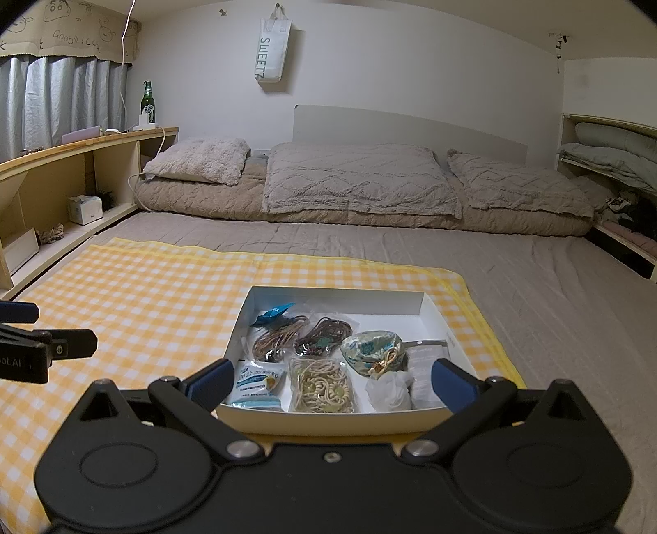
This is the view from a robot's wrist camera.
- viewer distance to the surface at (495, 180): 1059 mm
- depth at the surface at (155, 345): 425 mm
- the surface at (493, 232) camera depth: 1045 mm
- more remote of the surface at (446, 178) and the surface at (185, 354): the surface at (446, 178)
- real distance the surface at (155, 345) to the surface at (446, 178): 1097 mm
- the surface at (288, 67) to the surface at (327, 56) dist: 179 mm
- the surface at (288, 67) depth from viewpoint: 1078 mm
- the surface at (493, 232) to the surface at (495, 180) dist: 225 mm
